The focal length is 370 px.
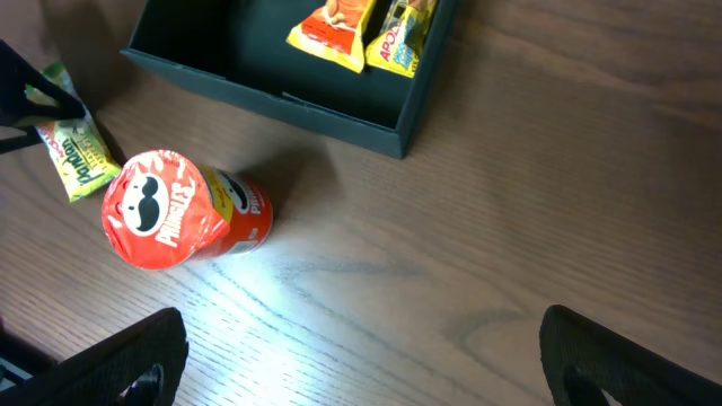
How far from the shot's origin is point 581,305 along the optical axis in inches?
10.56

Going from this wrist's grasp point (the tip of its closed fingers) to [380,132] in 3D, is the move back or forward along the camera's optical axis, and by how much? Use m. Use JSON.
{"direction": "forward", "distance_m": 0.126}

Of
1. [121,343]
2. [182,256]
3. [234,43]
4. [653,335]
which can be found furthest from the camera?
[234,43]

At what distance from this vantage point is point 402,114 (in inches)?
8.46

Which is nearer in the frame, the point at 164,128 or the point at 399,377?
the point at 399,377

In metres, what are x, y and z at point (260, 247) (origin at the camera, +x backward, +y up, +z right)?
(-0.306, -0.039, -0.081)

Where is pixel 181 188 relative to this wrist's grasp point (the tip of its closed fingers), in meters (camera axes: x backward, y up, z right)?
(-0.118, 0.042, -0.103)

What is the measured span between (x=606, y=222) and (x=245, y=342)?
0.975 feet

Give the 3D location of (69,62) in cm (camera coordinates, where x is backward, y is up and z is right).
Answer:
(-34.5, 13.2, -27.4)

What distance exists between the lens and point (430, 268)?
0.936 feet

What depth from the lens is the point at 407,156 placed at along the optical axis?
0.29m

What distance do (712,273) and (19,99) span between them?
509 mm

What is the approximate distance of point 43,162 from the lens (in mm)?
341

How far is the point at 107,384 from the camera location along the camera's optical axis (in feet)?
0.22

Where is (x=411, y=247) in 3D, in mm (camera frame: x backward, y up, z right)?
(-288, -36, 42)

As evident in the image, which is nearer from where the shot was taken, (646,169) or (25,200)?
(646,169)

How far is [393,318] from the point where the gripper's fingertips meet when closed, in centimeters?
20.2

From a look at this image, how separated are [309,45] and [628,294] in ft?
1.00

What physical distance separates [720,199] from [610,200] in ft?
0.24

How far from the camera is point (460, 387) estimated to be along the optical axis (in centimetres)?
27.6

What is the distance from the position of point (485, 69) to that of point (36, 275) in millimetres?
436

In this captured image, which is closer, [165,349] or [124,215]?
[165,349]

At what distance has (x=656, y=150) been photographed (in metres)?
0.27

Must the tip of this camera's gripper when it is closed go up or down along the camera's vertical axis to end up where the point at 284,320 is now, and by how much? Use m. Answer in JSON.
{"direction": "down", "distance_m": 0.063}

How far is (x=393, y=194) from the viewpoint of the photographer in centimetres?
29.3

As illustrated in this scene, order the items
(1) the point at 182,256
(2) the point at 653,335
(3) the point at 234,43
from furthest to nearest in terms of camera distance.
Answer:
(3) the point at 234,43 → (2) the point at 653,335 → (1) the point at 182,256

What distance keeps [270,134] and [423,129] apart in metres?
0.13
